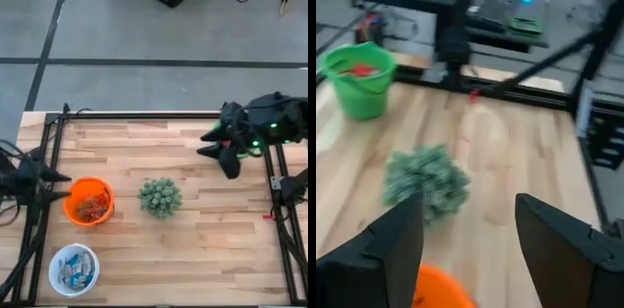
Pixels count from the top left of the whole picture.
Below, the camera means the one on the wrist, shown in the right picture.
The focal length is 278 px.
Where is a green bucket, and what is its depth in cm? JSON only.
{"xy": [360, 79], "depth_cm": 57.4}
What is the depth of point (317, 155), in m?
0.59
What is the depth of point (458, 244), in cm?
48.4
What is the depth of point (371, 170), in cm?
58.2
